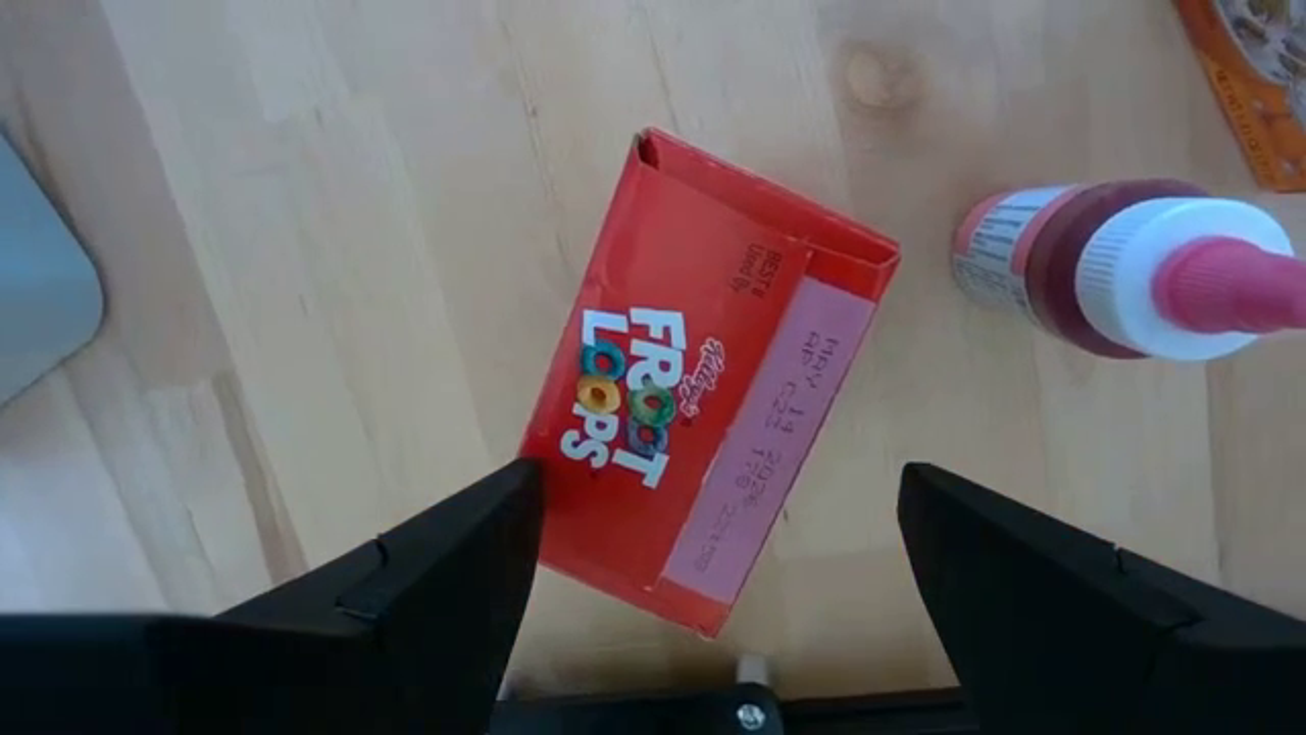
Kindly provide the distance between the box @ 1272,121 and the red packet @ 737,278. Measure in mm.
about 173 millimeters
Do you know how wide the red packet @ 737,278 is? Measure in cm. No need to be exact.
about 4 centimeters
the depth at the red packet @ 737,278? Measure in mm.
about 95 millimeters
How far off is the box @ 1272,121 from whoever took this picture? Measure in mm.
about 169 millimeters
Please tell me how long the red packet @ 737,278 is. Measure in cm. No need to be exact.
about 7 centimeters
